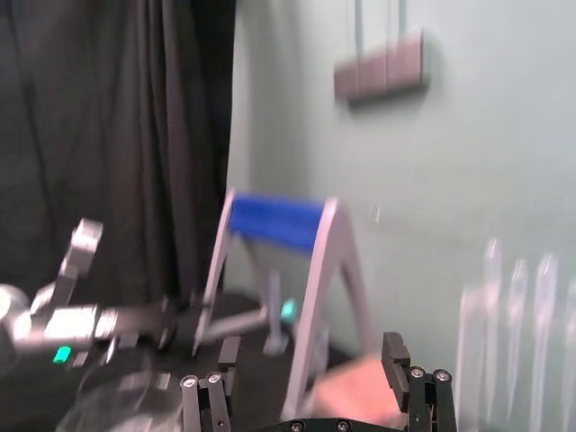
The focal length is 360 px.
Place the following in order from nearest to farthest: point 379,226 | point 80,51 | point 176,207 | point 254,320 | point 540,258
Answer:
point 540,258
point 254,320
point 379,226
point 176,207
point 80,51

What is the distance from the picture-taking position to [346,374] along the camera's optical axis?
1.495 ft

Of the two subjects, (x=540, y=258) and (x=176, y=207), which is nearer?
(x=540, y=258)

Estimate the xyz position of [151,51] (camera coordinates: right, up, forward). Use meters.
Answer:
(-0.408, 0.497, 1.026)

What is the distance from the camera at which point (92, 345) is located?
43.1 centimetres

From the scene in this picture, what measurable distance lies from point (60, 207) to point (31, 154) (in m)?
0.18

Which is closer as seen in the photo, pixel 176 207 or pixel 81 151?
pixel 176 207

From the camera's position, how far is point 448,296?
745mm

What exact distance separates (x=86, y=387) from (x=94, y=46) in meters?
1.04

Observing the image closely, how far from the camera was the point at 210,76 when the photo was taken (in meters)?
1.20

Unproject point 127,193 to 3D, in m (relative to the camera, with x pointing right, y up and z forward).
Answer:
(-0.545, 0.092, 1.171)

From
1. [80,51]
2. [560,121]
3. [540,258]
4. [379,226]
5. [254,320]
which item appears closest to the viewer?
[560,121]

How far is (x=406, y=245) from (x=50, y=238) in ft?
3.62

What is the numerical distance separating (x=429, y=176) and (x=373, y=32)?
374 millimetres

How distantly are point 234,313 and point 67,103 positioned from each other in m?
0.88

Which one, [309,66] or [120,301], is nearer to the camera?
[309,66]

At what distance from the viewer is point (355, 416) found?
0.38 m

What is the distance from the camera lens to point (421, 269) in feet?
2.60

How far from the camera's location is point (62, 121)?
1.11m

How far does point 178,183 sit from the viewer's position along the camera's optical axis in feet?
3.25

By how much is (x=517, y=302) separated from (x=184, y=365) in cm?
48.9

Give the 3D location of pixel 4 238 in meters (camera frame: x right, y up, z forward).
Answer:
(-0.898, -0.051, 1.099)

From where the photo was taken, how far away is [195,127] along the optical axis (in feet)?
3.30
